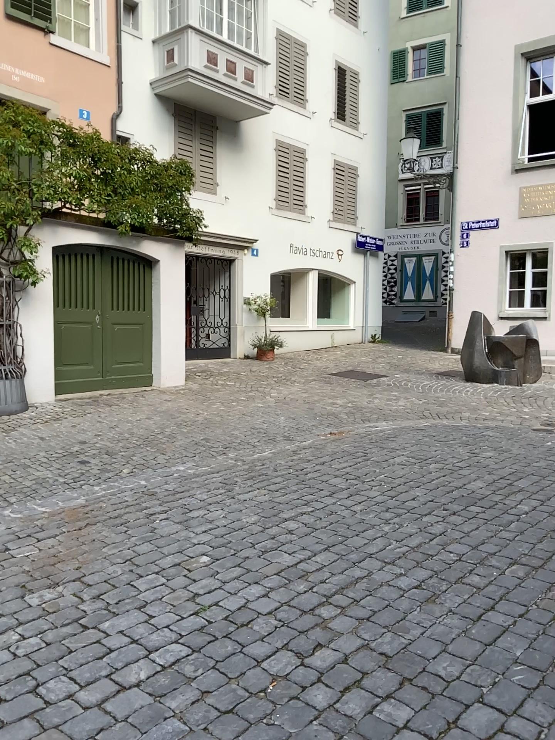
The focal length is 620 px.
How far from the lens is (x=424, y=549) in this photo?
3.54 metres

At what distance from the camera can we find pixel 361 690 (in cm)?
225

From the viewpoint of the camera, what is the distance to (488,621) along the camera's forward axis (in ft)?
8.99

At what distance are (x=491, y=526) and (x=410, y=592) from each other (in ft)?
3.72

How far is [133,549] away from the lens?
11.5ft

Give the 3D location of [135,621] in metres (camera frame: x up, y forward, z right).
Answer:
(-1.12, 2.72, -0.63)

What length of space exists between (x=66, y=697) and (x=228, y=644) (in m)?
0.65

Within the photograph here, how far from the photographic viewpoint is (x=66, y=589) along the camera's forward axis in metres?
3.02

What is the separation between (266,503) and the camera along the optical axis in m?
4.34

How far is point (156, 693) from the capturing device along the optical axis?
2.23 metres

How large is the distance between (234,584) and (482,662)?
48.3 inches

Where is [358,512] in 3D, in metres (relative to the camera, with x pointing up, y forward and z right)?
(-0.98, 4.17, 0.54)

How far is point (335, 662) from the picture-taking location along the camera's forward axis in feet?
7.94

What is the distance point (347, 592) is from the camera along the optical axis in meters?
3.01

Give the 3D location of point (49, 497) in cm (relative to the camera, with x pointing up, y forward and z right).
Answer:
(-93, 444, -166)
